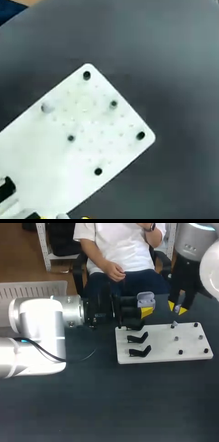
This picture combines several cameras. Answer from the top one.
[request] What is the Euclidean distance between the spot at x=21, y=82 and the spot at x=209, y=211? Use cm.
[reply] roughly 37.8cm
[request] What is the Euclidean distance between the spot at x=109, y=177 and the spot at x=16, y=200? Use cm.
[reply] roughly 14.2cm
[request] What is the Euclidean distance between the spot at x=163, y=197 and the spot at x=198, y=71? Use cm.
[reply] roughly 22.4cm
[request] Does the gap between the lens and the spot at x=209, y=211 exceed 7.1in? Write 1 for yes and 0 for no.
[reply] 1
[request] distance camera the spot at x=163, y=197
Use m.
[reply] roughly 0.288m
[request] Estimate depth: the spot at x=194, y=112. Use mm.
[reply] roughly 329mm
